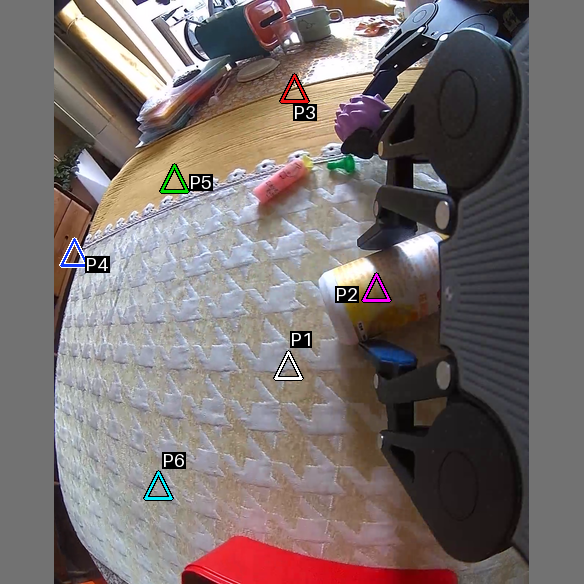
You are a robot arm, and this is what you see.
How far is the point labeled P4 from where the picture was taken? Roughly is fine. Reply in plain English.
The depth is 1081 mm.
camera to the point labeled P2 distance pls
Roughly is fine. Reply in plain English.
About 126 mm from the camera.
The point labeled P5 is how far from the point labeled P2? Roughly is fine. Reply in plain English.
About 323 mm, straight-line.
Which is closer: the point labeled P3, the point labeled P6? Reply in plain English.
Pretty sure it's the point labeled P6.
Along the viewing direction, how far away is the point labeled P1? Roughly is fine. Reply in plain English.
I'd say 186 mm.
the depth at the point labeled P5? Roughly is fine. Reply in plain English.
Depth: 322 mm.
